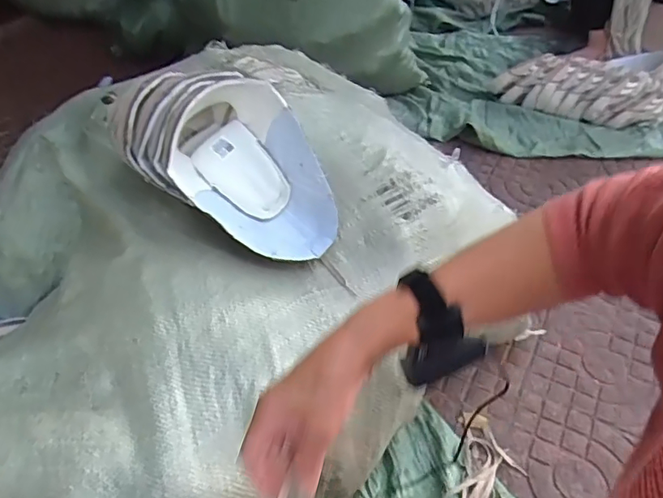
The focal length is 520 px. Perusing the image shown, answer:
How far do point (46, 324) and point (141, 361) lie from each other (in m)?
0.15

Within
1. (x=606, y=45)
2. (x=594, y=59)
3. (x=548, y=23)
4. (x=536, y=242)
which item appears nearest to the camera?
(x=536, y=242)

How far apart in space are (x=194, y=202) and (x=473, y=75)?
133.1 centimetres

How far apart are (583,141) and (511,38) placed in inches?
24.72

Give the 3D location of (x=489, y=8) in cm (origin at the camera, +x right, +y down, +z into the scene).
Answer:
(58.1, -88.1, 191.6)

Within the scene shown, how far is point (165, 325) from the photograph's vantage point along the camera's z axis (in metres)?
0.58

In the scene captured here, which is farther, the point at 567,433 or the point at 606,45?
the point at 606,45

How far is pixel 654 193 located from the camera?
1.068 ft

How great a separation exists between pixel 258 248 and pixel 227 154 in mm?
128

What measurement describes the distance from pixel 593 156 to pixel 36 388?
1.43 meters

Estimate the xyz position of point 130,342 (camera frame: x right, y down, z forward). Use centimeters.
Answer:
(-22.0, 10.3, 57.4)

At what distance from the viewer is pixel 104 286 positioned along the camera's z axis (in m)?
0.62

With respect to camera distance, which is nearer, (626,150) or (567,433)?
(567,433)

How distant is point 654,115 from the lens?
4.843 ft

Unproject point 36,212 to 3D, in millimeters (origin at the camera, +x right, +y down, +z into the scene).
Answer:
(-497, -61, 880)

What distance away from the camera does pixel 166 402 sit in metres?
0.53

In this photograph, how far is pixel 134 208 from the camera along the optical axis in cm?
68.9

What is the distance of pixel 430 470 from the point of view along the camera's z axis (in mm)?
827

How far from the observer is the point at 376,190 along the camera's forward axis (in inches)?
29.11

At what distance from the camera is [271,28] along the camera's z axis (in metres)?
1.31

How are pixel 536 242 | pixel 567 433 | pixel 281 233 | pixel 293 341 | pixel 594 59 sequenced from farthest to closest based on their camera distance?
pixel 594 59 > pixel 567 433 > pixel 281 233 > pixel 293 341 > pixel 536 242

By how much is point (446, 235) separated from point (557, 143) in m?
0.95

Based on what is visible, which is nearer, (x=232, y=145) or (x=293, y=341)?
(x=293, y=341)
